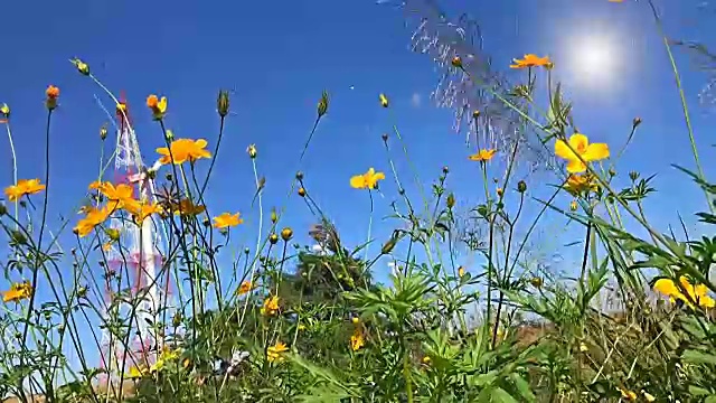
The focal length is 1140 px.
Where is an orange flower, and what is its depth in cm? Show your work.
Location: (184, 151)
Opposite edges: (157, 152), (205, 148)
Span in pixels = √((205 - 157)² + (152 - 148)²) = 48 px
True span ≈ 5.2 cm
Distance from the camera = focal length × true span / span in pixels = 1140 × 5.2 / 48 = 123.5 cm
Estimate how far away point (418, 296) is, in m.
0.95
